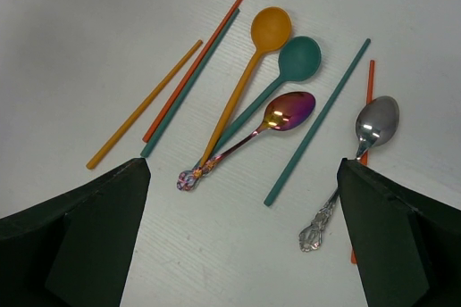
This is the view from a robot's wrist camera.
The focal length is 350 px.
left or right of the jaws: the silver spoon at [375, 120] Hmm, right.
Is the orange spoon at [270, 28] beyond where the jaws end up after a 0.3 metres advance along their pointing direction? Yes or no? No.
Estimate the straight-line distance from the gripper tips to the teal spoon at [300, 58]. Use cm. About 21.0 centimetres.
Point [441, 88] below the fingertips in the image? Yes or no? No.
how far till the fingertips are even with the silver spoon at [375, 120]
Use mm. 123 millimetres forward.
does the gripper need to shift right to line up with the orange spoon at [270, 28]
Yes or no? Yes.
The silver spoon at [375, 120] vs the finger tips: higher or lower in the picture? In the picture, the silver spoon at [375, 120] appears higher than the finger tips.
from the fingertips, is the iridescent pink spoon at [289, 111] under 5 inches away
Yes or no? No.
